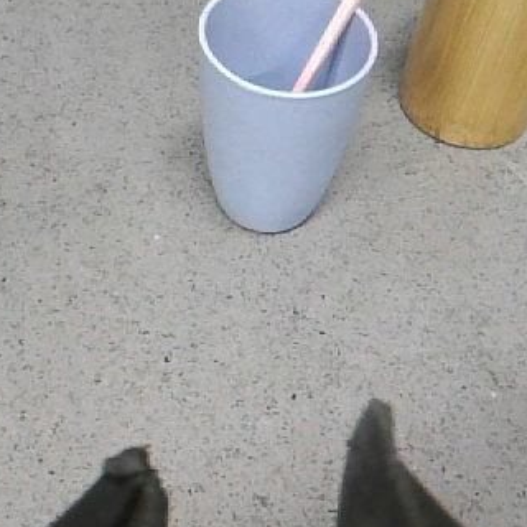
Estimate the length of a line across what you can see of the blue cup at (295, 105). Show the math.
Physical size ≈ 7.0 cm
Endpoints: (201, 105), (359, 105)
Size in the image = 359 − 201 = 158 px
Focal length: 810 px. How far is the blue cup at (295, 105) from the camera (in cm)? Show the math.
Distance = focal length × physical size ÷ size in the image = 810 × 7.0 ÷ 158 = 35.9 cm
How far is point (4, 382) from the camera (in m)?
0.365
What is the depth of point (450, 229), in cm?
44.0
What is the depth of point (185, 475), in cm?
34.9
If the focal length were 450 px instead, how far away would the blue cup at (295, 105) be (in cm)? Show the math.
Distance = focal length × physical size ÷ size in the image = 450 × 7.0 ÷ 158 = 19.9 cm
